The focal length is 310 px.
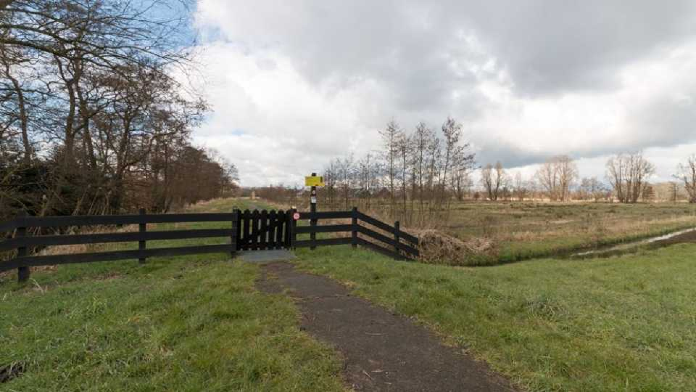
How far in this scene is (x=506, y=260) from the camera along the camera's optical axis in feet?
40.7

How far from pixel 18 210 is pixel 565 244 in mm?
21818

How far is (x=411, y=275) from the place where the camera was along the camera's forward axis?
5.58m

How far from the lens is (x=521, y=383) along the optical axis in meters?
2.55

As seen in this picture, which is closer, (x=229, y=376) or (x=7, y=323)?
(x=229, y=376)

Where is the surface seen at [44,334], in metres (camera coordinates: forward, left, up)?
(3.23, 3.12, -1.42)

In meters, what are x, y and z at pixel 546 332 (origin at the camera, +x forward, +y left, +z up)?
(3.48, -2.19, -1.51)

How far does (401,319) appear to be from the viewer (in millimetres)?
3850

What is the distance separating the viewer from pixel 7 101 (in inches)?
309

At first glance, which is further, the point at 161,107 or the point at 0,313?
the point at 161,107

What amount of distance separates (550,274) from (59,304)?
1044 cm

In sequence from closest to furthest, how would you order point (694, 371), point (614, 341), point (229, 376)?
point (229, 376) → point (694, 371) → point (614, 341)

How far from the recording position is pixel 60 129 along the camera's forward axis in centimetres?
949

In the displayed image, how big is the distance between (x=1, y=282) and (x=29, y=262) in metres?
0.93

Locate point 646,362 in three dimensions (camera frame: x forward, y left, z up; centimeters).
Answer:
(303, -288, -160)

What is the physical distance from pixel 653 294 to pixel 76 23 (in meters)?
12.9

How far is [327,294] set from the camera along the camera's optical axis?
15.7ft

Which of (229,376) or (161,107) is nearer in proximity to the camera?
(229,376)

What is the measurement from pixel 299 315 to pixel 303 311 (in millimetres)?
139

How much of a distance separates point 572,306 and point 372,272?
3.09 metres

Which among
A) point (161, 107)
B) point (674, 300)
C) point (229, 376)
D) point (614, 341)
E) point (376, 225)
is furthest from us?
point (161, 107)

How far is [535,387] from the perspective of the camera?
8.17 feet

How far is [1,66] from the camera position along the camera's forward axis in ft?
25.1
